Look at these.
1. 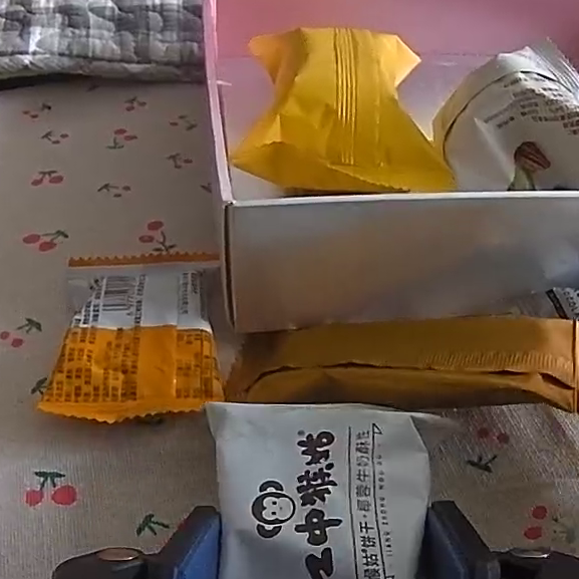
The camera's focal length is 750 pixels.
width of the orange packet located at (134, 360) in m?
0.045
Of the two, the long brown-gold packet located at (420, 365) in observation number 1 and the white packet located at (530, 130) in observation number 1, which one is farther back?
white packet
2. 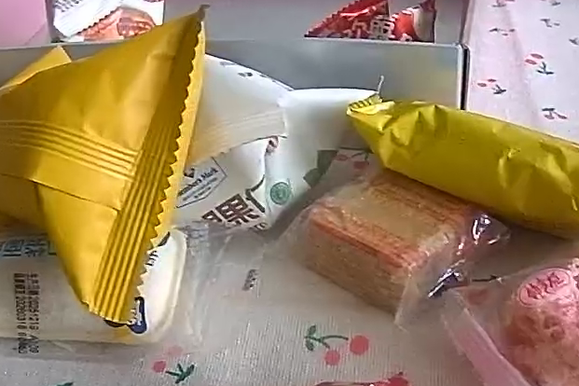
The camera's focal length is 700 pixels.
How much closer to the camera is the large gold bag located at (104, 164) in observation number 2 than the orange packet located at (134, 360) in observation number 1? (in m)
0.050
